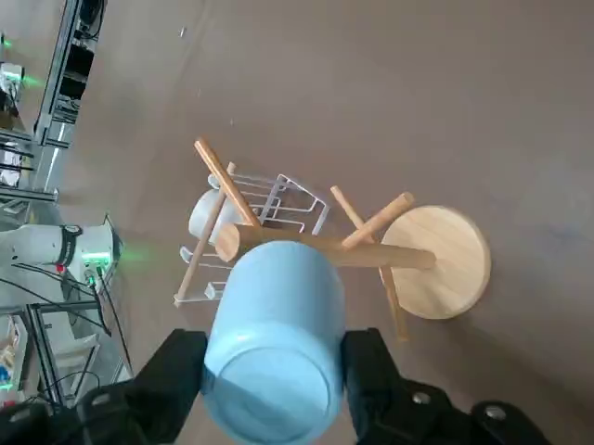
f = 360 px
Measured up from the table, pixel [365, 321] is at 0.0 cm.
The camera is 48.3 cm above the table.
